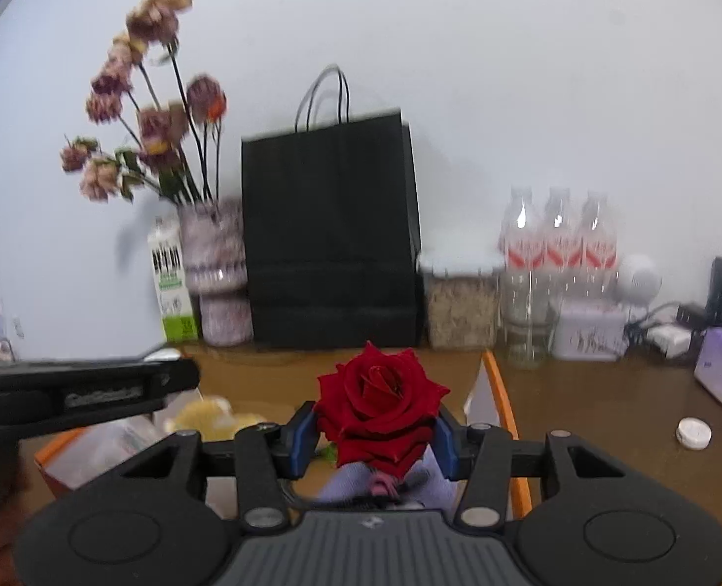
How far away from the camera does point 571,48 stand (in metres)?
0.43

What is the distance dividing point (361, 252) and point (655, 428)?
0.42 m

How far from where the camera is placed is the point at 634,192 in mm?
462

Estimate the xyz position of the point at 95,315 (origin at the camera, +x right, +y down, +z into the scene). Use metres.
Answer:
(-0.764, 0.048, 0.852)

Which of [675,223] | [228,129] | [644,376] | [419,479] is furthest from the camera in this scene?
[228,129]

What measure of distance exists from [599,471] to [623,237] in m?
0.58

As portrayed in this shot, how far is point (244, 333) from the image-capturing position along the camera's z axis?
0.60 metres

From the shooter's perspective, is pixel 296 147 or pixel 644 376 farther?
pixel 296 147

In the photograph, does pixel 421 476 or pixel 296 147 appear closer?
pixel 421 476

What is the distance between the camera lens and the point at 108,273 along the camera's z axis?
0.79 meters

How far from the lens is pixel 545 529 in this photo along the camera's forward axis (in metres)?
0.04

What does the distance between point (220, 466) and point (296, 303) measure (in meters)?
0.46

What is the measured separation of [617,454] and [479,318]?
0.27 m

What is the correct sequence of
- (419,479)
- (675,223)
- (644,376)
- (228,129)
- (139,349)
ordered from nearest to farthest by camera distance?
(419,479) < (644,376) < (675,223) < (228,129) < (139,349)

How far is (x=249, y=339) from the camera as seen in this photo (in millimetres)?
607

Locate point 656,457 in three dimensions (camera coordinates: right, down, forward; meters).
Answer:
(0.262, 0.139, 0.221)

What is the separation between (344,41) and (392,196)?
1.062 feet

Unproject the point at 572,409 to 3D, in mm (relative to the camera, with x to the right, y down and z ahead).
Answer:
(219, 118, 321)

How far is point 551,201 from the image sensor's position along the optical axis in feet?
1.63

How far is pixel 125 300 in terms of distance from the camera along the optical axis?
2.613ft

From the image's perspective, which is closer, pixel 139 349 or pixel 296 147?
pixel 296 147

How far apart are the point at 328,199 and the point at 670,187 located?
570 millimetres

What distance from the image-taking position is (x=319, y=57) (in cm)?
54.0
